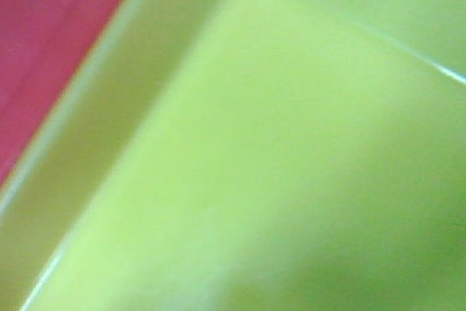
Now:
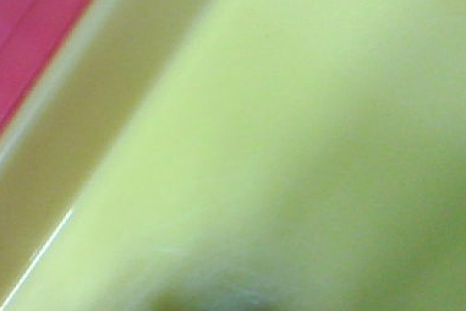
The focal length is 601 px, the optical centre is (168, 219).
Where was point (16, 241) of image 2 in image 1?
[10, 283]
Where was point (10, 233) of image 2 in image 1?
[4, 276]
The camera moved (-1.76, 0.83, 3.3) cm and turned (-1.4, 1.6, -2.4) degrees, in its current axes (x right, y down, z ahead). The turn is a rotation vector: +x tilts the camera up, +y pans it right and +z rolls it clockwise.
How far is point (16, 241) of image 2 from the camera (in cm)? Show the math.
Same point in image 1: (10, 283)
Lens distortion: small
With the camera's turn undone = (10, 283) rotated by (1.4, -1.6, 2.4) degrees = (-10, 262)
Disparity in x = -10 − 16 = -26 px
Pixels from centre = -10 − 168 = -178 px
Depth = (focal length × move right − pixels from centre × move ahead) ÷ disparity = (601 × (-1.76) − (-178) × 3.3) ÷ (-26) = (-1057.76 − (-587.4)) ÷ (-26) = -470.36 ÷ (-26) = 18.1 cm
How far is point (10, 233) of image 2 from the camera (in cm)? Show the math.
Same point in image 1: (4, 276)
Lens distortion: small
With the camera's turn undone = (4, 276) rotated by (1.4, -1.6, 2.4) degrees = (-16, 254)
Disparity in x = -16 − 10 = -26 px
Pixels from centre = -16 − 168 = -184 px
Depth = (focal length × move right − pixels from centre × move ahead) ÷ disparity = (601 × (-1.76) − (-184) × 3.3) ÷ (-26) = (-1057.76 − (-607.2)) ÷ (-26) = -450.56 ÷ (-26) = 17.3 cm
